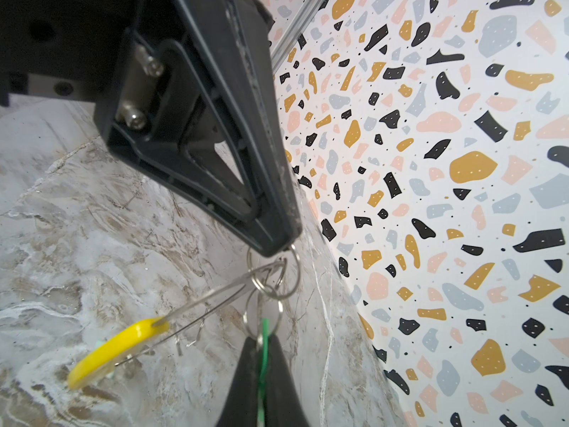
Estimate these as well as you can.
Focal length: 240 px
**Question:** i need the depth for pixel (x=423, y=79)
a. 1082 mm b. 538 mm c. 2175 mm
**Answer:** b

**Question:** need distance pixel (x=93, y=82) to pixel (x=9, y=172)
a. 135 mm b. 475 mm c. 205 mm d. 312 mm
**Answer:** d

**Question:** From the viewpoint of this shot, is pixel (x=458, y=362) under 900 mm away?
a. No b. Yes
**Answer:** b

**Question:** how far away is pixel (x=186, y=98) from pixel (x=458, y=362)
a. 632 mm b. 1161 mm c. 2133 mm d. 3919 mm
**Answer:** a

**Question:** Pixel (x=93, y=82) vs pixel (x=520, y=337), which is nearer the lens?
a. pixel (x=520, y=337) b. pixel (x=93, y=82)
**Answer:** b

